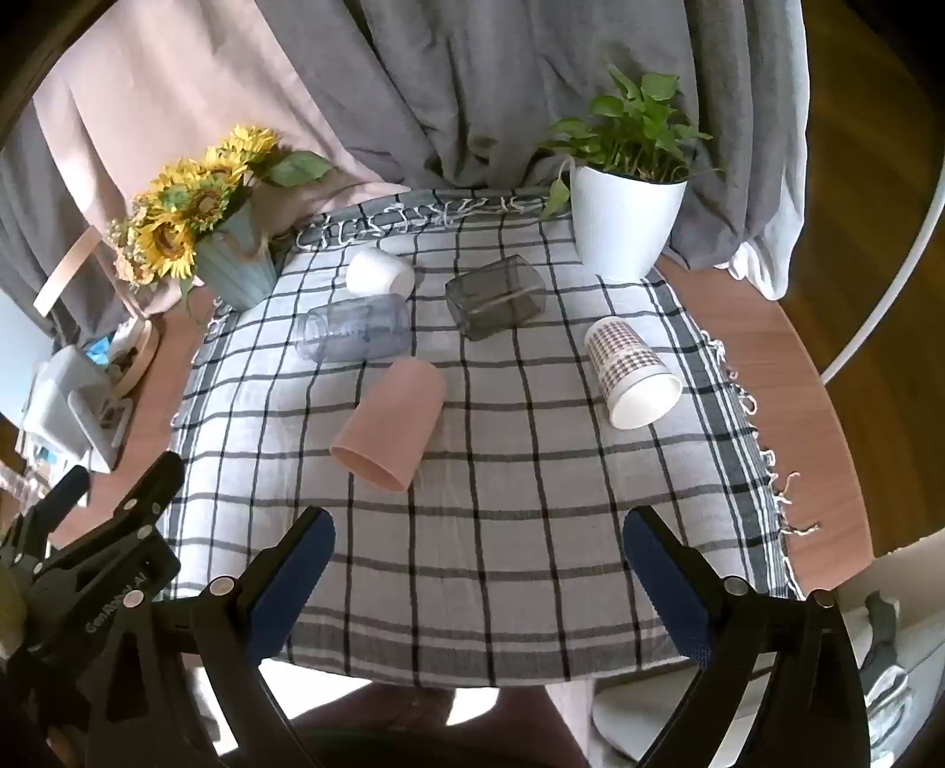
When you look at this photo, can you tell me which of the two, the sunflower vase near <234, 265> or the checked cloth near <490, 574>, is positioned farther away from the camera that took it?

The sunflower vase

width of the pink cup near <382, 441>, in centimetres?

Approx. 6.7 centimetres

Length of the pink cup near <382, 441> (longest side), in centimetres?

Approx. 12.2 centimetres

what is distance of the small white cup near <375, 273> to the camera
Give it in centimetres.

Approx. 39.7 centimetres

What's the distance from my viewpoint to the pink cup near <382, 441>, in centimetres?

Approx. 27.3 centimetres

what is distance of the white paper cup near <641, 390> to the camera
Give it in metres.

Approx. 0.283 metres

